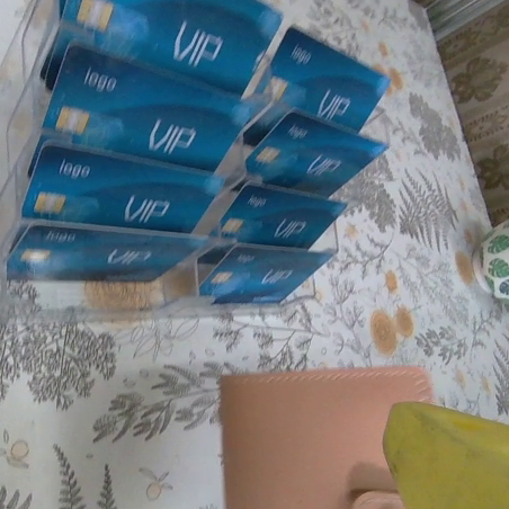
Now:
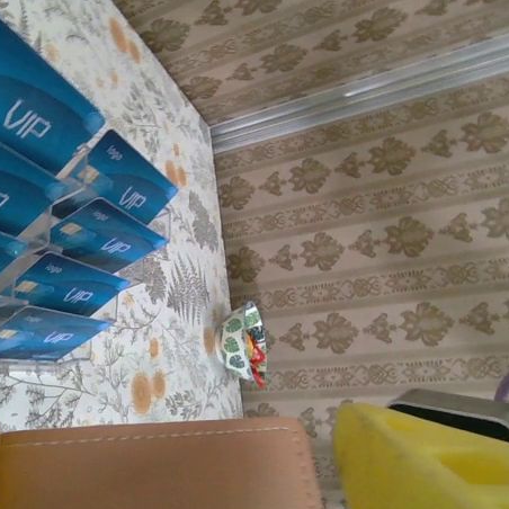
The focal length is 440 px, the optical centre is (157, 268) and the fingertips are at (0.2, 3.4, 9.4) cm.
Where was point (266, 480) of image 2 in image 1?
out of view
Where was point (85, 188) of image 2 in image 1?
[273, 104]
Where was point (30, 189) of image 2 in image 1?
[216, 118]
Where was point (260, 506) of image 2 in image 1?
out of view
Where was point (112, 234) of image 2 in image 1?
[315, 152]
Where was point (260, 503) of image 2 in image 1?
out of view
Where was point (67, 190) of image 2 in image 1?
[254, 111]
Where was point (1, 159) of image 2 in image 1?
[179, 92]
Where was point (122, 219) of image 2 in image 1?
[324, 131]
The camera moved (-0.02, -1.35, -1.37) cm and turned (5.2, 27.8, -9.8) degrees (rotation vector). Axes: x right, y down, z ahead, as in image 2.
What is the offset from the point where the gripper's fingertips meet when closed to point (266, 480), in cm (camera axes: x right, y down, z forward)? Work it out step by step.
Same point in image 1: out of view, so can't triangulate
Depth: about 9.0 cm
Right of the camera = (x - centre x) * depth / focal length = (266 - 157) * 9.0 / 440 = 2.2 cm
Down from the camera = (y - centre y) * depth / focal length = (480 - 268) * 9.0 / 440 = 4.3 cm
From the fingertips = (right, down, depth) - fingertips = (2.2, 4.3, 9.0) - (0.2, 3.4, 9.4) = (2.0, 0.9, -0.4) cm
Between the fingers? maybe
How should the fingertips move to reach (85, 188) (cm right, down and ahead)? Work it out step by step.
Same point in image 1: (273, 104)
Lens distortion: small
Without the rotation = (273, 104) rotated by (-5.2, -27.8, 9.8) degrees = (78, 154)
Shift in y = 154 - 188 = -34 px
Pixels from centre = 154 - 268 = -114 px
Depth = (focal length * move down - pixels from centre * move ahead) / shift = (440 * (-1.35) - (-114) * (-1.37)) / (-34) = (-594 - 156.18) / (-34) = -750.18 / (-34) = 22.1 cm
Right of the camera = (x - centre x) * depth / focal length = (85 - 157) * 22.1 / 440 = -3.6 cm
Down from the camera = (y - centre y) * depth / focal length = (188 - 268) * 22.1 / 440 = -4.0 cm
From the fingertips = (right, down, depth) - fingertips = (-3.6, -4.0, 22.1) - (0.2, 3.4, 9.4) = (-3.8, -7.4, 12.7) cm
Between the fingers? no
